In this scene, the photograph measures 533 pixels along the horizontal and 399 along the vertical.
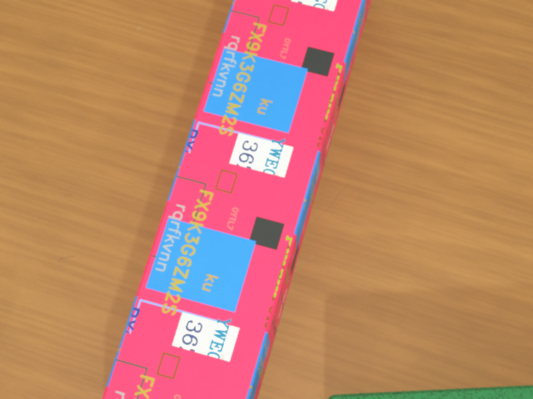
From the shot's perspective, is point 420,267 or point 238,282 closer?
point 238,282

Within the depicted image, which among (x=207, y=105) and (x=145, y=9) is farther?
(x=145, y=9)

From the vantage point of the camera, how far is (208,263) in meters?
0.348

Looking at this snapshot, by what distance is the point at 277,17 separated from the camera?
0.375 metres

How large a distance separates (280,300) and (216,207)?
0.038 m

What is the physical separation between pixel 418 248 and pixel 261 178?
0.221ft

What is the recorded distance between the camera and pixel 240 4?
377 millimetres

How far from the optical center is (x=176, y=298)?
0.345 metres

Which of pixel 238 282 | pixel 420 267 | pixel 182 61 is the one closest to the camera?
pixel 238 282

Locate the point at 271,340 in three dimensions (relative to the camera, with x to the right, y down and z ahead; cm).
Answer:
(0.2, 4.8, 36.5)

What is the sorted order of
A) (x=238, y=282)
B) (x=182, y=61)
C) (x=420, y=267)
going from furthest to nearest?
1. (x=182, y=61)
2. (x=420, y=267)
3. (x=238, y=282)

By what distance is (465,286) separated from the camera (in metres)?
0.379

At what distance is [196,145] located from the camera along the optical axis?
1.185ft

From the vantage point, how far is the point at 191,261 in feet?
1.145

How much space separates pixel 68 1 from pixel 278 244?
142 millimetres

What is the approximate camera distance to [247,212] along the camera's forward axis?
1.160 feet

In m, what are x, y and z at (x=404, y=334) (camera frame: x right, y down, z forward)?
(0.048, 0.047, 0.375)

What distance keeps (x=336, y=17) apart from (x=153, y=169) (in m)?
0.088

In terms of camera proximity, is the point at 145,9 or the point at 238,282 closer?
the point at 238,282

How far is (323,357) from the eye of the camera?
1.224ft

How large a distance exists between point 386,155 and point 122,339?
121mm

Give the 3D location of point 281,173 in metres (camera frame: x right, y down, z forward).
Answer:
(0.005, -0.009, 0.357)
